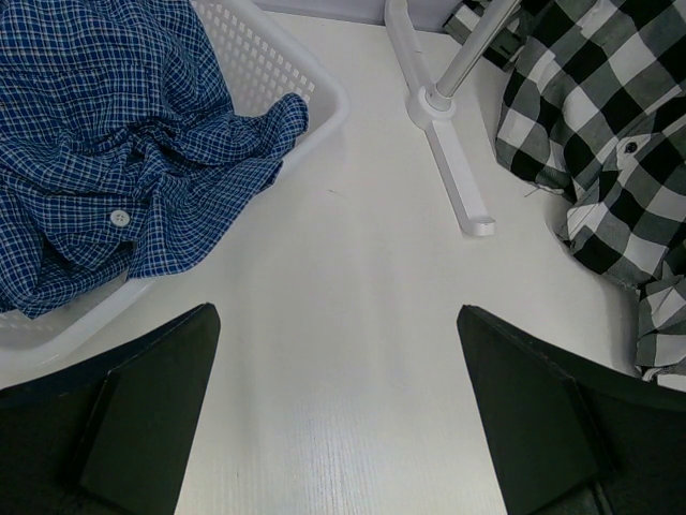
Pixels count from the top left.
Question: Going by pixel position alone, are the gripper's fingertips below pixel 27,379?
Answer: No

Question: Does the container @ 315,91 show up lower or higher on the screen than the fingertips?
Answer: Higher

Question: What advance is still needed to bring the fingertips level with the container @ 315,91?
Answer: 0.299 metres

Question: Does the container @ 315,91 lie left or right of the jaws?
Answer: Left

